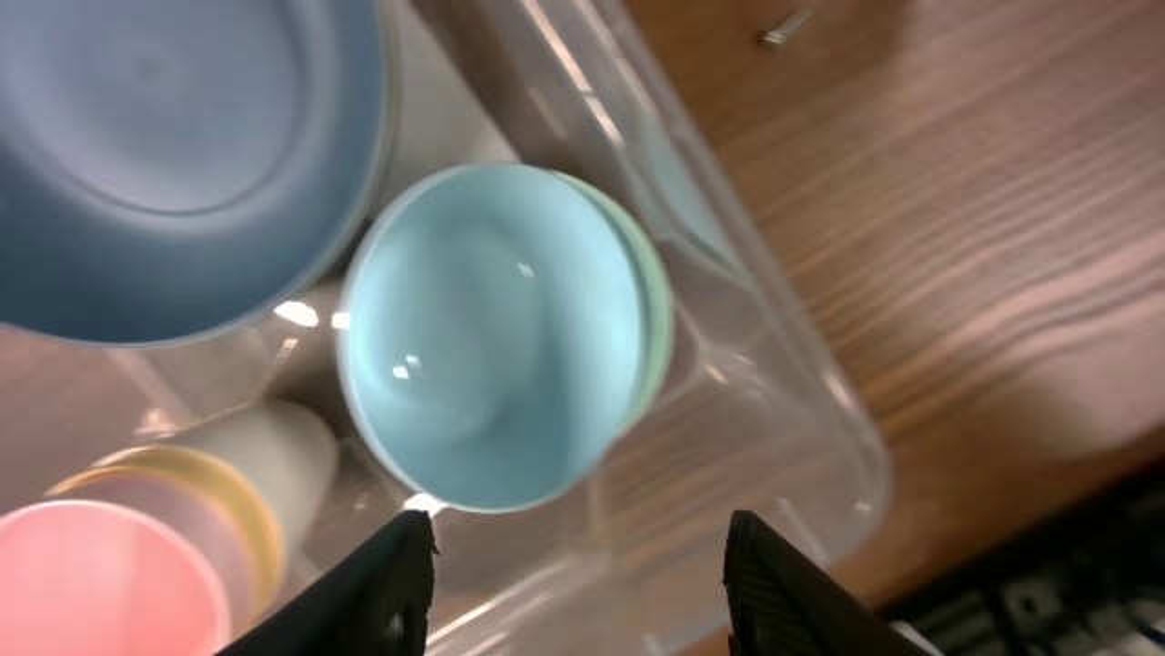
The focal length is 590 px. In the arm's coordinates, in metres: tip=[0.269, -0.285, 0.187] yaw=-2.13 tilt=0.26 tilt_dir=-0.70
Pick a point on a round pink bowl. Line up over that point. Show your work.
Round pink bowl: at (111, 585)
Going straight down, the gripper lands at: (570, 349)
Error right in the picture ~ -0.135 m
Error up in the picture ~ -0.057 m
Picture right, in the arm's axes = (cos(yaw), sin(yaw)) = (cos(-2.13), sin(-2.13)) = (-0.531, -0.848)
Picture up, in the arm's axes = (-sin(yaw), cos(yaw)) = (0.848, -0.531)
Move = error right * picture right + error up * picture up = -0.135 * (-0.531, -0.848) + (-0.057) * (0.848, -0.531) = (0.023, 0.145) m
Target = tip + move = (0.269, -0.285) + (0.023, 0.145) = (0.292, -0.140) m
Length of the move = sqrt(0.023**2 + 0.145**2) = 0.147 m
Lined up before moving (within 0.02 m)? 0.147 >= 0.02, so no
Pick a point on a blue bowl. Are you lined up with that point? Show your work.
Blue bowl: at (492, 339)
Going straight down, the gripper lands at: (570, 349)
Error right in the picture ~ -0.030 m
Error up in the picture ~ 0.001 m
Picture right, in the arm's axes = (cos(yaw), sin(yaw)) = (cos(-2.13), sin(-2.13)) = (-0.531, -0.848)
Picture up, in the arm's axes = (-sin(yaw), cos(yaw)) = (0.848, -0.531)
Move = error right * picture right + error up * picture up = -0.030 * (-0.531, -0.848) + 0.001 * (0.848, -0.531) = (0.017, 0.025) m
Target = tip + move = (0.269, -0.285) + (0.017, 0.025) = (0.286, -0.260) m
Length of the move = sqrt(0.017**2 + 0.025**2) = 0.030 m
Lined up (within 0.02 m)? 0.030 >= 0.02, so no
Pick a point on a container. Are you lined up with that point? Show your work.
Container: at (579, 574)
Going straight down, the gripper lands at: (570, 349)
Error right in the picture ~ 0.006 m
Error up in the picture ~ -0.142 m
Picture right, in the arm's axes = (cos(yaw), sin(yaw)) = (cos(-2.13), sin(-2.13)) = (-0.531, -0.848)
Picture up, in the arm's axes = (-sin(yaw), cos(yaw)) = (0.848, -0.531)
Move = error right * picture right + error up * picture up = 0.006 * (-0.531, -0.848) + (-0.142) * (0.848, -0.531) = (-0.124, 0.070) m
Target = tip + move = (0.269, -0.285) + (-0.124, 0.070) = (0.145, -0.215) m
Length of the move = sqrt((-0.124)**2 + 0.070**2) = 0.142 m
Lined up (within 0.02 m)? 0.142 >= 0.02, so no
